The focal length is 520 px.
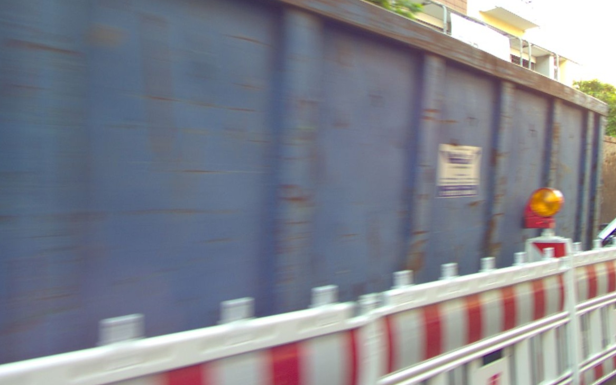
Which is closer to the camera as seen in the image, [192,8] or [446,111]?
[192,8]

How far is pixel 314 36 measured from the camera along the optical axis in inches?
85.4

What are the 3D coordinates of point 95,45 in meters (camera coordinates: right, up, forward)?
(-0.57, 0.38, 1.39)

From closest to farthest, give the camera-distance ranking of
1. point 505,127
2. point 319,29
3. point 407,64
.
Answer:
point 319,29 < point 407,64 < point 505,127

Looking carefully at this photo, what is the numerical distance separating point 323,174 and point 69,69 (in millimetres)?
1204

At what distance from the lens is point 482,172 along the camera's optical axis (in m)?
3.42

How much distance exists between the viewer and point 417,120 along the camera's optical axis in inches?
110

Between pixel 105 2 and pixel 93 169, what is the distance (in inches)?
16.7

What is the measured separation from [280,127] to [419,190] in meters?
1.16

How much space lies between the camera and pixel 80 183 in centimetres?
132

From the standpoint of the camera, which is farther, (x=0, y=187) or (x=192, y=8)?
(x=192, y=8)

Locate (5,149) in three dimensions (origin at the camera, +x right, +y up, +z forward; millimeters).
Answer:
(-761, 104, 1289)

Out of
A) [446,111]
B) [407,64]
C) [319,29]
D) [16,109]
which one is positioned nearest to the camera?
[16,109]

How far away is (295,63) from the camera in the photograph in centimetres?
184

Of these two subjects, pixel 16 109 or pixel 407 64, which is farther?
pixel 407 64

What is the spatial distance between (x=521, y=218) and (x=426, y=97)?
163 cm

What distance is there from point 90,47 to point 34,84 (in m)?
0.16

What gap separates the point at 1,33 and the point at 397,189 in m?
1.94

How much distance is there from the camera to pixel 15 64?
1.33 m

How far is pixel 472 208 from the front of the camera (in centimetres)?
336

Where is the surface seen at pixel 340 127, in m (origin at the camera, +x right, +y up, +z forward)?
(0.14, 0.27, 2.28)

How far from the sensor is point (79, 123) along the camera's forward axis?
4.27 feet

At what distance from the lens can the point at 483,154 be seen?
340 cm
